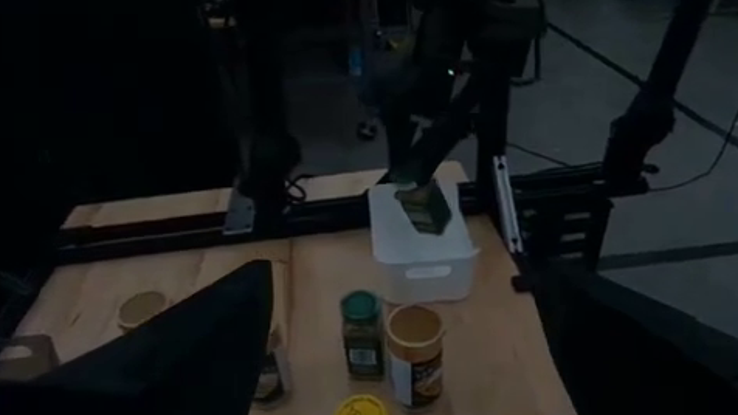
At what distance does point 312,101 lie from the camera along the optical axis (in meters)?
3.23

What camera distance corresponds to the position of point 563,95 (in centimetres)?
299.6

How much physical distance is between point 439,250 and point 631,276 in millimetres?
1331

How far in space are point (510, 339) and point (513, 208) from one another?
229 mm

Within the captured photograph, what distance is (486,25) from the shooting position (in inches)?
21.48

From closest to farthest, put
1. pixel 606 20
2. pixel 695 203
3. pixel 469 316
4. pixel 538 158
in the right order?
pixel 469 316, pixel 695 203, pixel 538 158, pixel 606 20

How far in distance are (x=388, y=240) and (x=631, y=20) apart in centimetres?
435.4

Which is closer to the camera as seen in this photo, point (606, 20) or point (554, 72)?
point (554, 72)

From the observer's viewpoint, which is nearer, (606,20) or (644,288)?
(644,288)

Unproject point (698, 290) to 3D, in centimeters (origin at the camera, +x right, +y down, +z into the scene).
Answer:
(106.8, 26.9, 162.7)

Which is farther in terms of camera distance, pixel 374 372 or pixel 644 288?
pixel 644 288

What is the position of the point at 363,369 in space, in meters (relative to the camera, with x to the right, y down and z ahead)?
(-0.006, 0.185, 0.578)

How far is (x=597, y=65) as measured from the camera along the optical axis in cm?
337.1

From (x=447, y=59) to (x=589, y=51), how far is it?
3.41 metres

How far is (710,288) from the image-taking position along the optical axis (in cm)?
162.9

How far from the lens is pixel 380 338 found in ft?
1.82

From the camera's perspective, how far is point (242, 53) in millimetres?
667

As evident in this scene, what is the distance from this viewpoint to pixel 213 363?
73mm

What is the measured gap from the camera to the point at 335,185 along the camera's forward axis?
3.175ft

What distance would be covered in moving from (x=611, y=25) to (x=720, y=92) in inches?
57.12

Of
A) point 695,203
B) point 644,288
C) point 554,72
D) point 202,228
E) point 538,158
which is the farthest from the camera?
point 554,72

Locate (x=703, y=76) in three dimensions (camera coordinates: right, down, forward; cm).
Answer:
(204.8, -80.4, 305.0)

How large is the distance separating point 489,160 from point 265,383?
470mm
